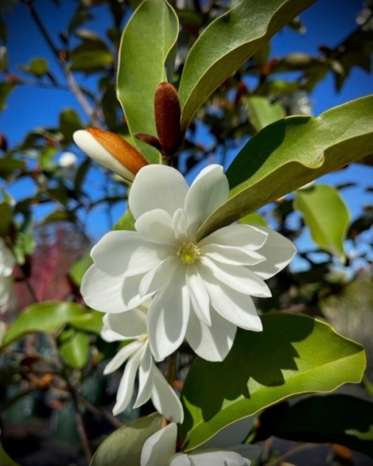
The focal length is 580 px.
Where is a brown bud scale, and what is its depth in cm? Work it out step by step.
Position in the image: (167, 117)
Edges: (164, 82), (171, 153)
Span in the image = √((171 − 164)² + (153 − 82)²) = 71 px
True span ≈ 2.7 cm
Distance = focal length × true span ÷ span in the image = 580 × 2.7 ÷ 71 = 22.1 cm
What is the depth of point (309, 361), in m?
0.22
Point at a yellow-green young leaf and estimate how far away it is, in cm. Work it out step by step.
Position in the image: (266, 372)
Edges: (184, 409), (351, 340)
Span in the image = √((351 − 184)² + (409 − 340)²) = 181 px
True span ≈ 7.0 cm
Distance = focal length × true span ÷ span in the image = 580 × 7.0 ÷ 181 = 22.4 cm
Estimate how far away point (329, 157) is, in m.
0.19
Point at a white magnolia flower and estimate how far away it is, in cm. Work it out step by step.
Position in the image: (184, 263)
Edges: (111, 232), (260, 321)
Span in the image = √((260 − 111)² + (321 − 232)²) = 174 px
True span ≈ 6.3 cm
Distance = focal length × true span ÷ span in the image = 580 × 6.3 ÷ 174 = 21.0 cm
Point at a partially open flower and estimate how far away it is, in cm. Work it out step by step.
Position in the image: (111, 152)
Edges: (75, 131), (141, 167)
Span in the image = √((141 − 75)² + (167 − 131)²) = 75 px
True span ≈ 2.8 cm
Distance = focal length × true span ÷ span in the image = 580 × 2.8 ÷ 75 = 21.7 cm
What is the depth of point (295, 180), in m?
0.20
